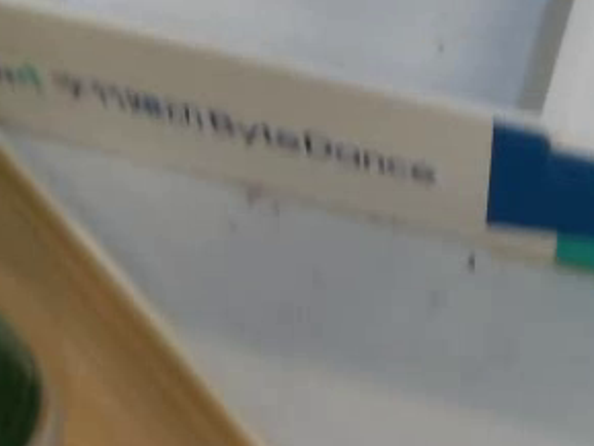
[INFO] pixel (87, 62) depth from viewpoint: 39.6cm
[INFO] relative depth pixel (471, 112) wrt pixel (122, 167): -9.6cm
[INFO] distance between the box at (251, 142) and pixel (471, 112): 8.6cm
